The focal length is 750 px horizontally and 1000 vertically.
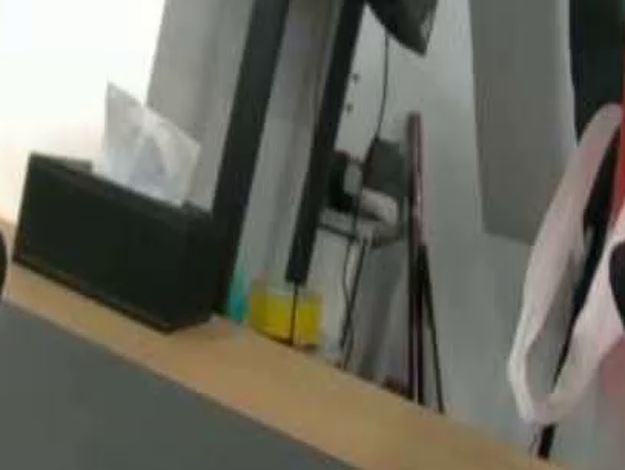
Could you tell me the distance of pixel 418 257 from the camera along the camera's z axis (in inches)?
113.33

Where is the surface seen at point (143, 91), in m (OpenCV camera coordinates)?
(-0.220, -0.139, 0.950)

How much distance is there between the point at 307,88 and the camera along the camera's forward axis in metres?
1.436

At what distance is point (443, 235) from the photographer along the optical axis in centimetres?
302.5

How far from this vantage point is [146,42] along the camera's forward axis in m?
0.944

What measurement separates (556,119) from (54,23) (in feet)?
4.073

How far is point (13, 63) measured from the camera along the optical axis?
3.254ft

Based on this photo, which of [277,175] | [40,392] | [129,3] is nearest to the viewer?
[40,392]

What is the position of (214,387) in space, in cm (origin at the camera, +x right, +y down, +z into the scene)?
(-8.9, 10.3, 66.0)

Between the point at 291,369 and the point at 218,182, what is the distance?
0.385 meters

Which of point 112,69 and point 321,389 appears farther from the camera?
point 112,69

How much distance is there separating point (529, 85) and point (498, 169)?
303mm

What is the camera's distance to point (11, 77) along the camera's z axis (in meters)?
0.992

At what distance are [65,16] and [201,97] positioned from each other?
22.0cm

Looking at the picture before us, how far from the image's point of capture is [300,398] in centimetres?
71.2

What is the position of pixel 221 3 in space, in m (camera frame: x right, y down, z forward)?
(-0.134, -0.252, 1.080)

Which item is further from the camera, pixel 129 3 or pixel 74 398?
pixel 129 3

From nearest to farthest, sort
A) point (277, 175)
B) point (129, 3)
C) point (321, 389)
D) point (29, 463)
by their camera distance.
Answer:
point (29, 463), point (321, 389), point (129, 3), point (277, 175)

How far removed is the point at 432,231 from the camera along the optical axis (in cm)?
303.8

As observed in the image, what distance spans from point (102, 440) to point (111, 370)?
4.92 inches

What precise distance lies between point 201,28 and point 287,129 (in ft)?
1.207

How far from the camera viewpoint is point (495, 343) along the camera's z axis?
2.985 m

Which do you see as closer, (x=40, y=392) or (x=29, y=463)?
(x=29, y=463)
